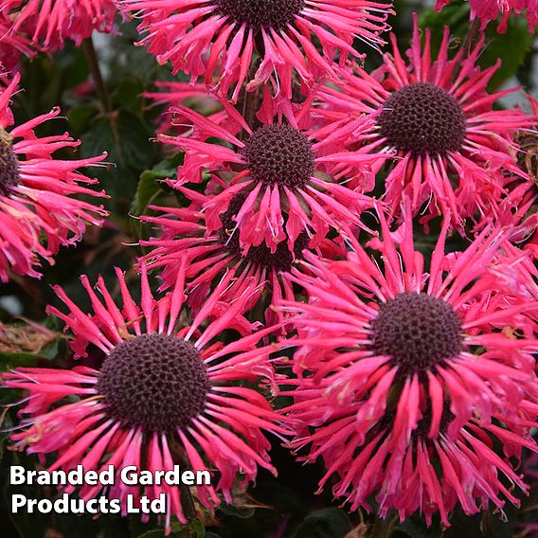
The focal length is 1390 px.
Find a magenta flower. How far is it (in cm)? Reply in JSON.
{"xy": [152, 395], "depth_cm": 27.5}
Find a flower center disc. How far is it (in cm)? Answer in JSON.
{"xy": [154, 383], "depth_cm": 27.7}
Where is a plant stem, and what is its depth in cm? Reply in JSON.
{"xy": [97, 73], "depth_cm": 37.6}
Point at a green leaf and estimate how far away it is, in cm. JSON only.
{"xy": [493, 40], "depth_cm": 38.6}
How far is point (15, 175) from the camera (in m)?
0.287
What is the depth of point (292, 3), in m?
0.303
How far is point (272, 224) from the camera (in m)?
0.293
